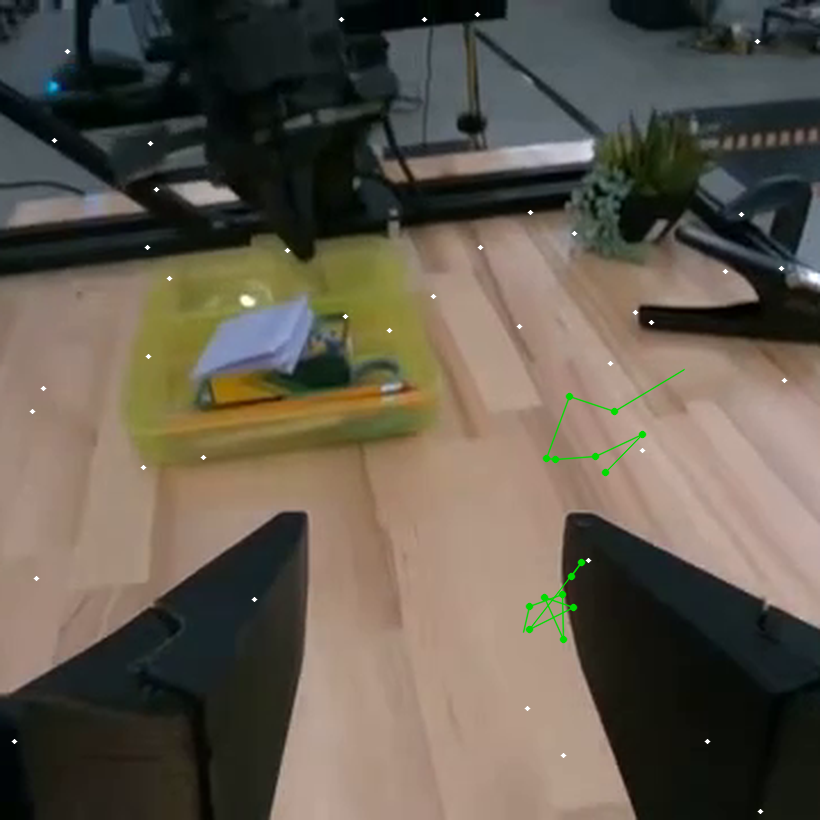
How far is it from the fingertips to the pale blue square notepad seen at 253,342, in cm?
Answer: 42.5 centimeters.
